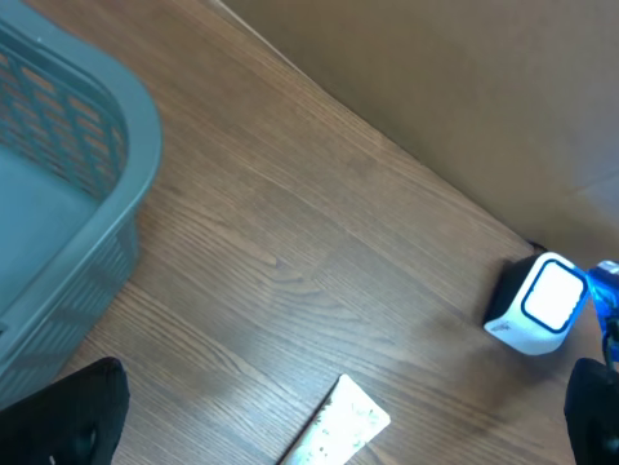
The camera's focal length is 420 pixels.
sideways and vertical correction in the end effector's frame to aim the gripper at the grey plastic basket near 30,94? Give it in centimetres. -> In the tool frame, pointing the fingers straight at the grey plastic basket near 30,94 calls for a shift of 23.2 centimetres to the left and 2.9 centimetres up.
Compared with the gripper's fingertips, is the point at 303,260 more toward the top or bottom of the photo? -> The point at 303,260 is closer to the top edge than the gripper's fingertips.
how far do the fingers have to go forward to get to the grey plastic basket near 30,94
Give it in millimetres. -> Roughly 252 millimetres.
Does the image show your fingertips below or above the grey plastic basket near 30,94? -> In the image, the fingertips are below the grey plastic basket near 30,94.
